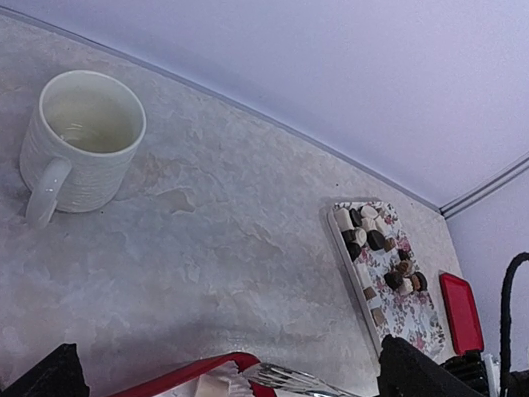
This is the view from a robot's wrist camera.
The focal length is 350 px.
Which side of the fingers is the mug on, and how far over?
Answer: Left 0.133 m
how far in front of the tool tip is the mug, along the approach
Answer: ~0.248 m
